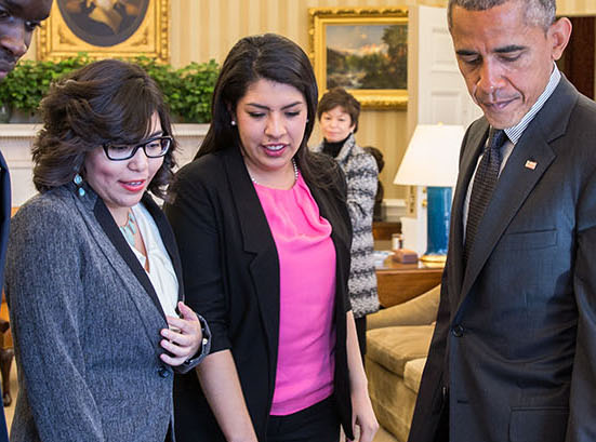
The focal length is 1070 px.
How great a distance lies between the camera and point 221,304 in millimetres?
2464

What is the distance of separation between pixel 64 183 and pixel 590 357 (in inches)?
41.7

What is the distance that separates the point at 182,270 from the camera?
2393mm

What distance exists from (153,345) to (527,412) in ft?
2.42

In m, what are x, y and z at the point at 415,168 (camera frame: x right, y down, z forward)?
(0.70, -0.31, 6.27)

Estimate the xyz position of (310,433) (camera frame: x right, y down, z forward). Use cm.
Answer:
(4, 51, 261)

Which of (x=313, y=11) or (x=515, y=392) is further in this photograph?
(x=313, y=11)

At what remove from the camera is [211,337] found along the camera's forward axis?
94.9 inches

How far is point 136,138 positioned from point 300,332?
0.66 m

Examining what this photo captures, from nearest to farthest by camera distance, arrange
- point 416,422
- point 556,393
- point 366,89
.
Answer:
1. point 556,393
2. point 416,422
3. point 366,89

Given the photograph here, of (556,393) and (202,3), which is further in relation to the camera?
(202,3)

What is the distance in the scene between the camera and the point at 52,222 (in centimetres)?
208

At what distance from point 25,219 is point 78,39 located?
782 centimetres

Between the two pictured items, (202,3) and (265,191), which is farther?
(202,3)

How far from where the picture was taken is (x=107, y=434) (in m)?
2.13

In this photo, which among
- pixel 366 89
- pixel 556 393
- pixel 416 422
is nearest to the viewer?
pixel 556 393

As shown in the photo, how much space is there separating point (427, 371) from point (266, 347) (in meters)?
0.37

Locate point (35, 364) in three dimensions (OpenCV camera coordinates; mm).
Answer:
(-476, 263, 2063)

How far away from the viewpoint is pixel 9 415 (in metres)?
6.07

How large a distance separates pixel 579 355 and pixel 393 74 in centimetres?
790

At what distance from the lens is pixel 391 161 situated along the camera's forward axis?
9773mm

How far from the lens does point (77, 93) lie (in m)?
2.17

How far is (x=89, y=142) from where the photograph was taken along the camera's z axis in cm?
216
